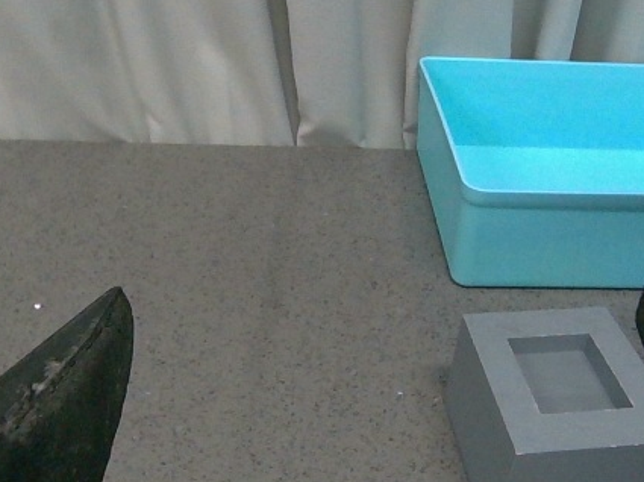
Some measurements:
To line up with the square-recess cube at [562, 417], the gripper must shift right.
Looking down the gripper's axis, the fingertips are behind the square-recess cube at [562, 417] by 12.2 centimetres.
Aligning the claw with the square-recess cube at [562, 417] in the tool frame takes 11.0 centimetres to the right and 17.8 centimetres down.
